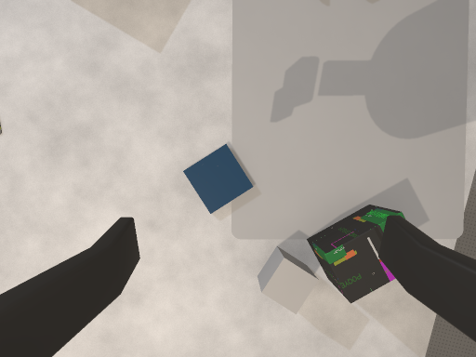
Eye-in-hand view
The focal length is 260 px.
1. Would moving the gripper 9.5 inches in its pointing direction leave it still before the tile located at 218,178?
No.
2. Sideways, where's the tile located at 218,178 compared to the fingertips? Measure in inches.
1.1 inches to the left.
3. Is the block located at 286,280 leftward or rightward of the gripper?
Right.
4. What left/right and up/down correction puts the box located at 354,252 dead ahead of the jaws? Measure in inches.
3.4 inches to the right, then 2.7 inches down.
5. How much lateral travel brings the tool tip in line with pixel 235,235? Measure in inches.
0.4 inches to the left.
